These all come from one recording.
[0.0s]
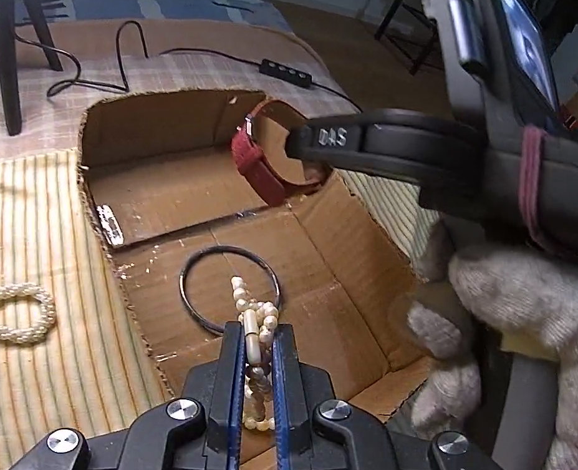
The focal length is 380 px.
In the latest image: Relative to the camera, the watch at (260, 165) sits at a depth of 0.195 meters.
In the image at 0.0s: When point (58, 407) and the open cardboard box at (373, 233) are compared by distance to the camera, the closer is point (58, 407).
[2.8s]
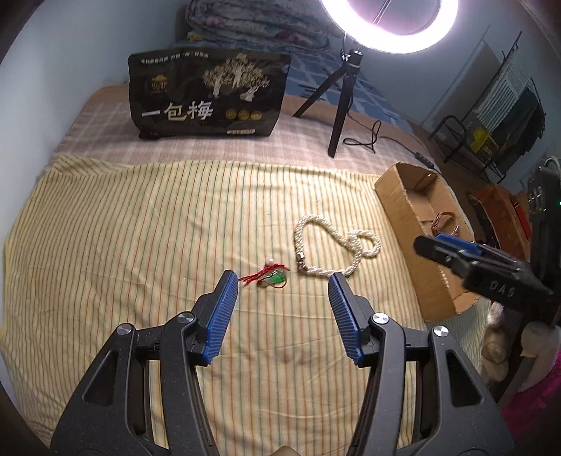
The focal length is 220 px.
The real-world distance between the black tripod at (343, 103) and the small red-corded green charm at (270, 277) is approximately 0.312 meters.
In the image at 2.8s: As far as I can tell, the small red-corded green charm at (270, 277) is 0.230 meters from the camera.
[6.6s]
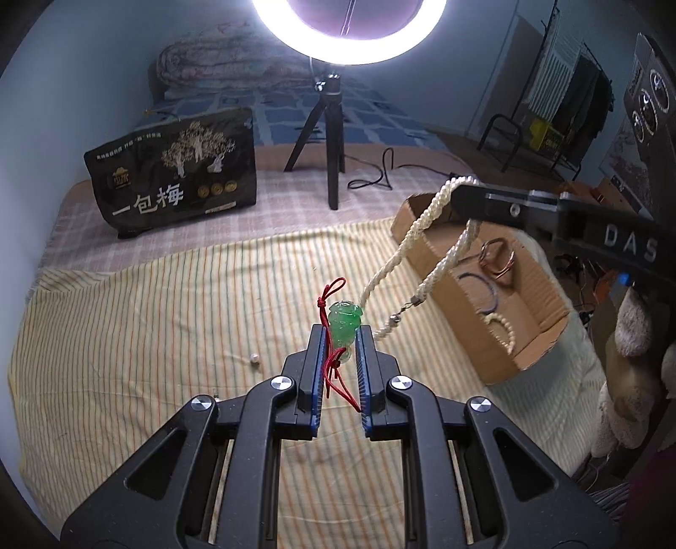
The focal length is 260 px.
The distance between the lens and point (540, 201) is 0.080 meters.
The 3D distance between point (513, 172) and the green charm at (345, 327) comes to 2.192 meters.
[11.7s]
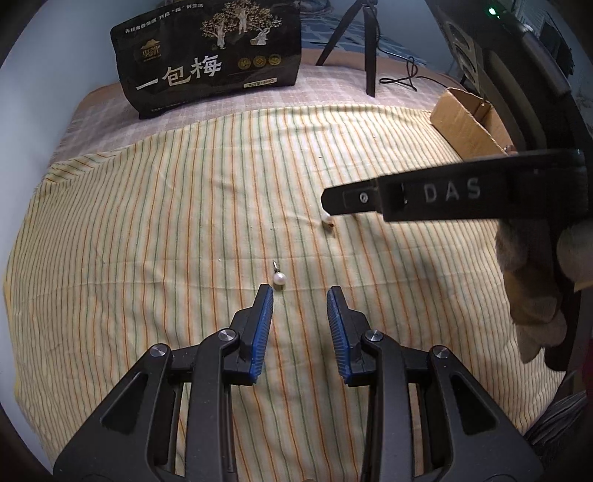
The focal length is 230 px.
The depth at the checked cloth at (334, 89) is 0.283 meters.
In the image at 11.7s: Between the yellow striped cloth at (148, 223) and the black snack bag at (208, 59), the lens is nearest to the yellow striped cloth.
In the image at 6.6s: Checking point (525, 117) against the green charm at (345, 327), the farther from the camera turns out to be point (525, 117).
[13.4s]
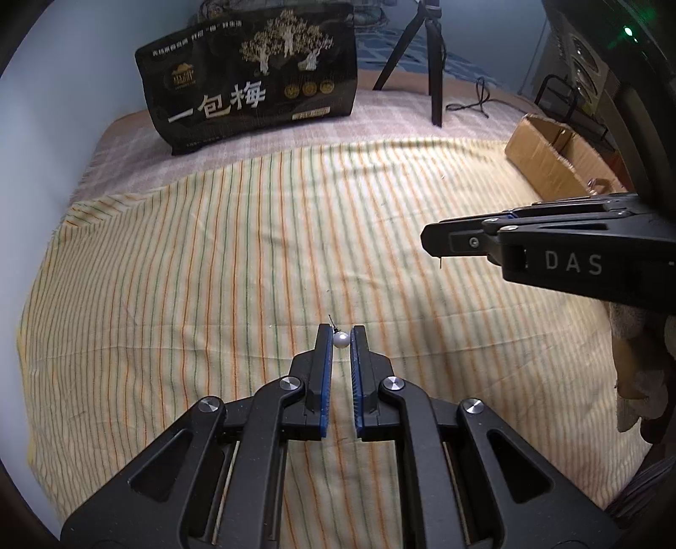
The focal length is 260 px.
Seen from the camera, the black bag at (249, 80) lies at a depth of 0.213 meters.
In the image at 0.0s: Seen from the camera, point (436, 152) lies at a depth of 0.101 meters.
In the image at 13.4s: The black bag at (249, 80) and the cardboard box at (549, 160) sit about 0.330 meters from each other.
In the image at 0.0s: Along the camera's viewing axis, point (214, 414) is 0.075 meters out.
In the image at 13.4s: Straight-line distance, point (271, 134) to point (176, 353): 0.242 meters.
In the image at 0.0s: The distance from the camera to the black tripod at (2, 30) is 0.223 meters.
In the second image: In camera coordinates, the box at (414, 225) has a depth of 0.268 meters.
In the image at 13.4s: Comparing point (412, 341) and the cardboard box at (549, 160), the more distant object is the cardboard box at (549, 160).
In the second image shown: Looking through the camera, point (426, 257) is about 0.155 meters away.
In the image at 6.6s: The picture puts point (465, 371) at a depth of 0.258 meters.
